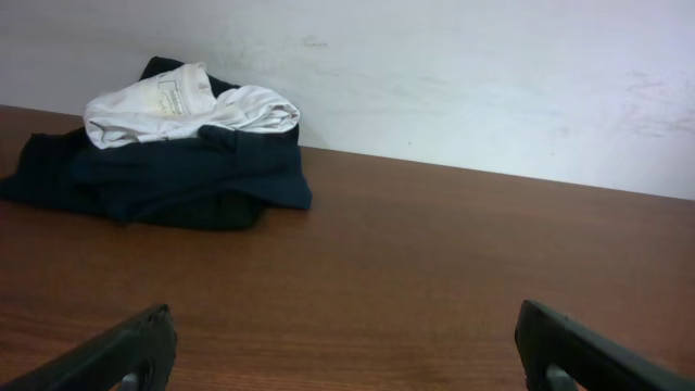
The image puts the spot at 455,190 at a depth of 56.8 cm.
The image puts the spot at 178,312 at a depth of 28.8 cm.
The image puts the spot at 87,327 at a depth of 26.3 cm.
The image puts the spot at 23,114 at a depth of 55.5 cm.
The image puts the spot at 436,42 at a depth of 55.0 cm.
